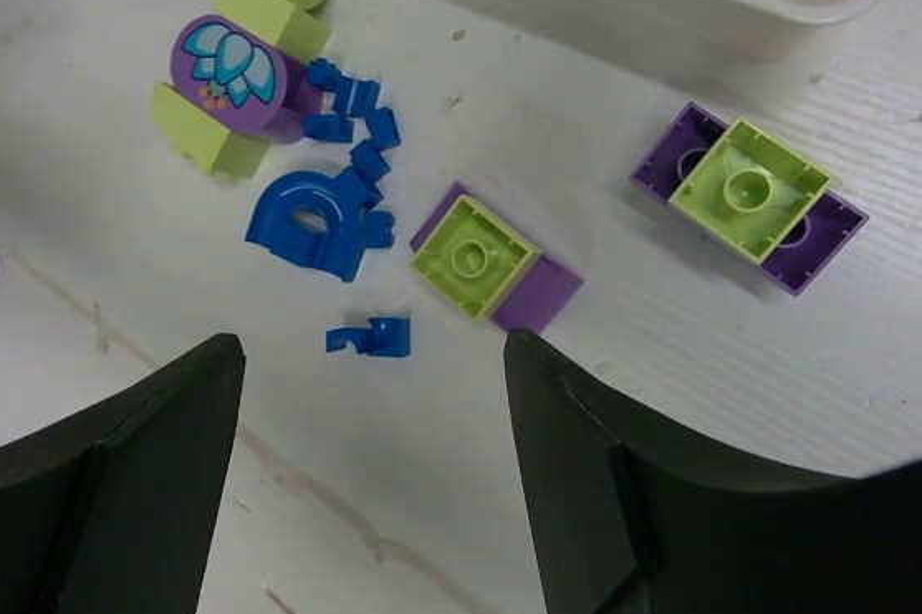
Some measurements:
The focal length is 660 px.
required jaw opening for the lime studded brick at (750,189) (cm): 3.1
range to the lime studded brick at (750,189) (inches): 7.6
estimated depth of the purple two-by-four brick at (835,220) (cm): 19.7
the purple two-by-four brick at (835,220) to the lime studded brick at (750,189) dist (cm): 3.1
